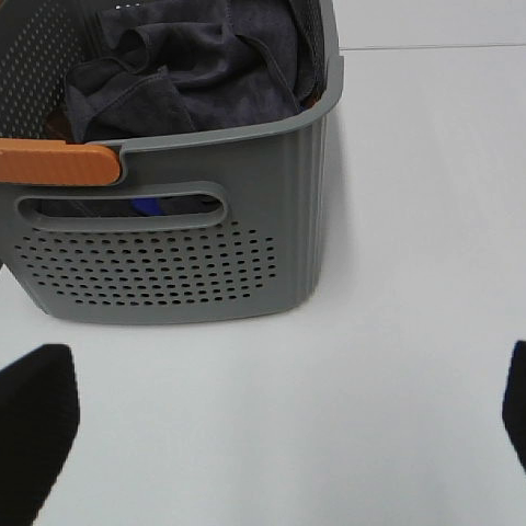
To put the grey perforated basket located at (x=175, y=264) dead centre, is aiming the camera a bit more to the left the correct fix? yes
If the wrist camera were remounted upside down, on which side of the orange handle located at (x=33, y=163) would the gripper show up in its photos, right or left? left
Which half, bottom or top, does the orange handle located at (x=33, y=163) occupy after the frame is given a three-quarter turn clockwise? bottom
